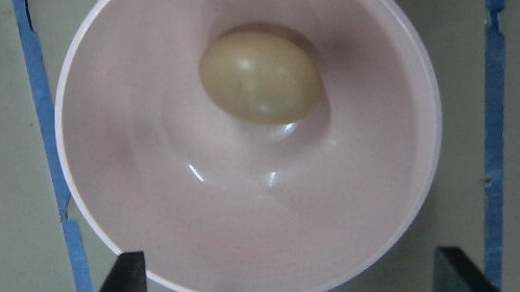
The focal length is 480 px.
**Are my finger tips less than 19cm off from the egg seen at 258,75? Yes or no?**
Yes

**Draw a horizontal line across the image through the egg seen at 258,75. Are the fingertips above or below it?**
Below

